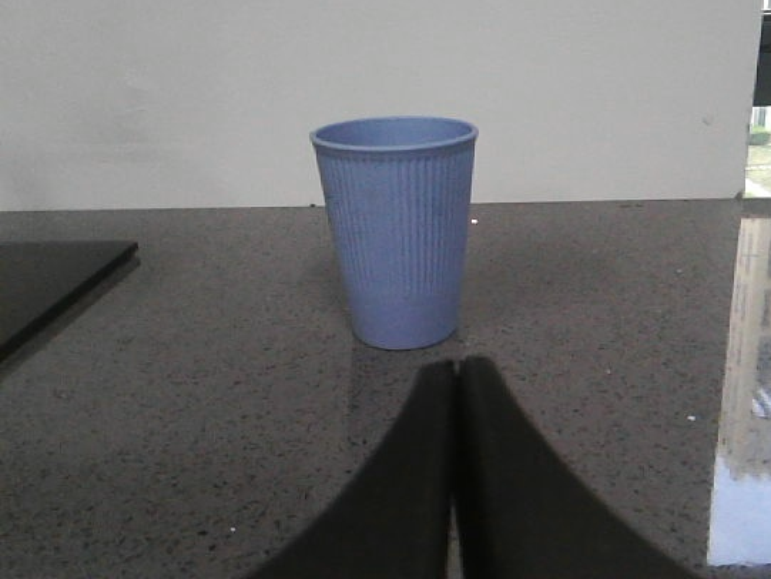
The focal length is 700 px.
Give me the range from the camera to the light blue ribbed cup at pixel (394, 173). Approximately 30.6 centimeters.
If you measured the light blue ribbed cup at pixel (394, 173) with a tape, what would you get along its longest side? That's around 12.3 centimeters.
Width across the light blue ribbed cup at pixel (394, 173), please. roughly 6.4 centimeters
